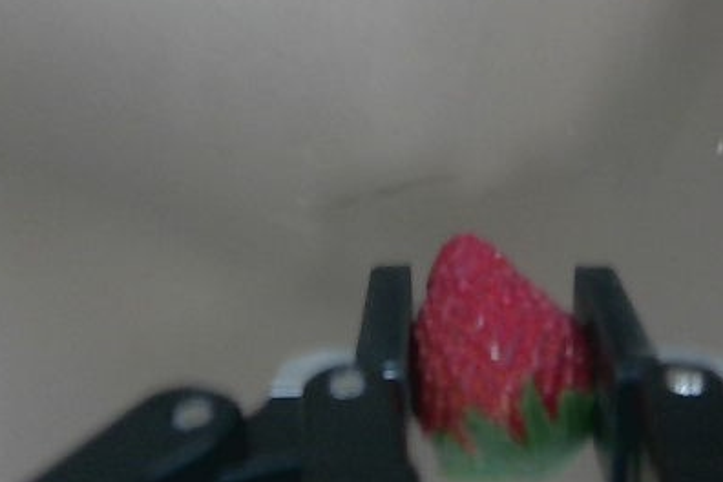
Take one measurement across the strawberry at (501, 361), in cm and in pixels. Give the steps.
Actual span ≈ 3.9 cm
Edges: (496, 249), (507, 477)
Span in the image = √((507 - 496)² + (477 - 249)²) = 228 px
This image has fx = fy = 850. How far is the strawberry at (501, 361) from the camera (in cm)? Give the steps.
Depth = focal length × actual span / span in the image = 850 × 3.9 / 228 = 14.5 cm
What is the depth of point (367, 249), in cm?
16.5
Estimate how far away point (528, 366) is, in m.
0.14
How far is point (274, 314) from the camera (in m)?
0.17
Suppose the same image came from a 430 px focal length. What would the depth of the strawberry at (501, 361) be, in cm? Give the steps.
Depth = focal length × actual span / span in the image = 430 × 3.9 / 228 = 7.4 cm
